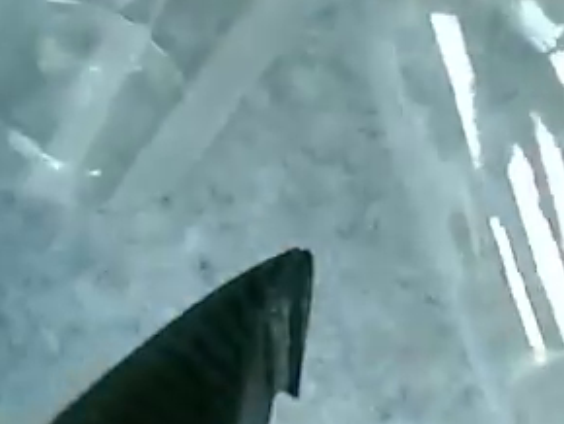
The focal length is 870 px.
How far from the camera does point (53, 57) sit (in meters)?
0.16

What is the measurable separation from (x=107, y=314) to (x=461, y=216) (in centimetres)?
7.7

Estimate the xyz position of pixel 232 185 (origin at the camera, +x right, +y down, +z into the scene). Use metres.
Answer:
(-0.009, -0.005, 0.171)

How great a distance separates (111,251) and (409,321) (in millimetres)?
62

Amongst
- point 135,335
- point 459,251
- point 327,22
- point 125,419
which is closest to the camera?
point 125,419

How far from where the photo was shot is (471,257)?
0.17m

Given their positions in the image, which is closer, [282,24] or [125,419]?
[125,419]

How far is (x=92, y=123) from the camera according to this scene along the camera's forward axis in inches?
6.66

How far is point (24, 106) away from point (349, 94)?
6.1cm

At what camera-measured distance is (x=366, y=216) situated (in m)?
0.17

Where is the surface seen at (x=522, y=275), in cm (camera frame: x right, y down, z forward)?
(4.7, 1.3, 17.1)

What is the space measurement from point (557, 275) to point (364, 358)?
4.5cm

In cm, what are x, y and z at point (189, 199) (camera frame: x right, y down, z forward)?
(-1.8, -0.3, 17.4)

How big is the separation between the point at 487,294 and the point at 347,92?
2.04 inches

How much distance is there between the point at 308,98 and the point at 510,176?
0.133 feet

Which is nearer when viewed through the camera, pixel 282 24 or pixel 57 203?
pixel 282 24

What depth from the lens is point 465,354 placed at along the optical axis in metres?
0.18

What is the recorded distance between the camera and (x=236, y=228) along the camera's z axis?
0.18 metres

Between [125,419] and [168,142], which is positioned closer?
[125,419]

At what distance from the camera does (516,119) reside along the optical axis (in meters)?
0.15

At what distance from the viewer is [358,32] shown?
0.494 ft

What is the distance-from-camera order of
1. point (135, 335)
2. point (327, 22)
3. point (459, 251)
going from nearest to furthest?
point (327, 22)
point (459, 251)
point (135, 335)

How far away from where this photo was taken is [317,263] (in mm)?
178
